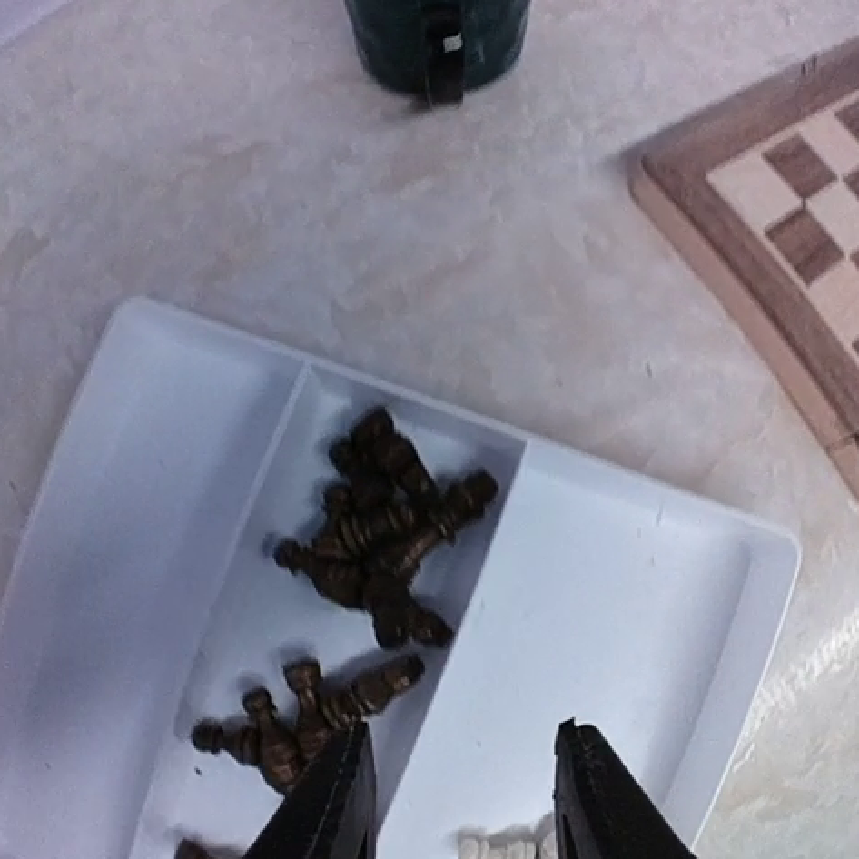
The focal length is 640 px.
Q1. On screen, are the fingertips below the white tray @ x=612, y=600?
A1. yes

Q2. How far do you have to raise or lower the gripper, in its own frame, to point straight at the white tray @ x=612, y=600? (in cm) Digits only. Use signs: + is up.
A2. -6.8

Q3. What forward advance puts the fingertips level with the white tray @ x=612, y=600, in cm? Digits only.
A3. 11.6

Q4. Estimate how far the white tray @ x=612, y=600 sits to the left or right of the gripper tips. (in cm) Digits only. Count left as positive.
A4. -5.7

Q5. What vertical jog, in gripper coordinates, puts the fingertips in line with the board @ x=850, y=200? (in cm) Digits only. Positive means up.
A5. 7.8

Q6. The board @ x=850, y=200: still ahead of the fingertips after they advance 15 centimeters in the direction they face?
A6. yes

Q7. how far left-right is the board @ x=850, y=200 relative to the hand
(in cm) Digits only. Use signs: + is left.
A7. -17.9

